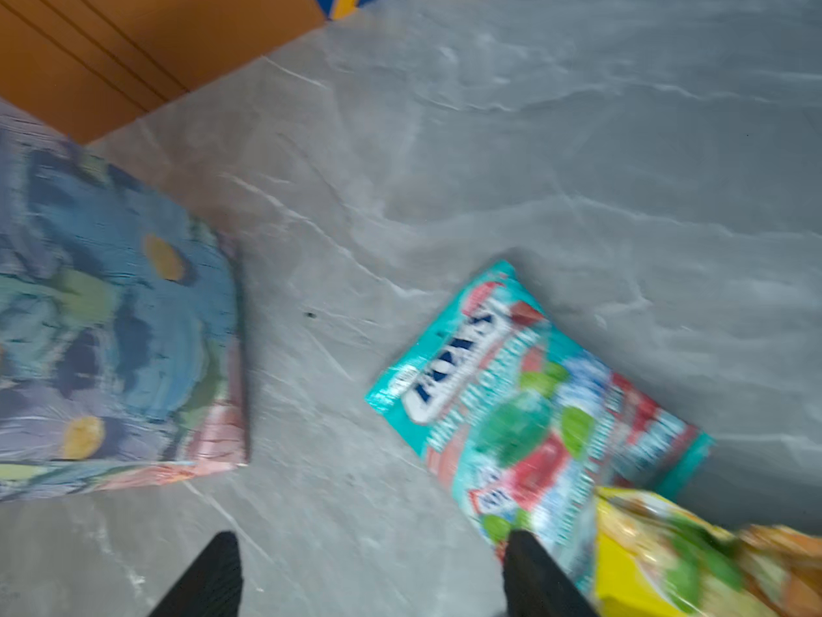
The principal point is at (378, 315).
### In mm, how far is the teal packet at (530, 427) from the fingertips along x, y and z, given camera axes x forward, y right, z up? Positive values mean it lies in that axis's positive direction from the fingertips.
(156, 91, -14)

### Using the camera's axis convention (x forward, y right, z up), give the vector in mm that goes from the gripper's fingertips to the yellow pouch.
(84, 159, -68)

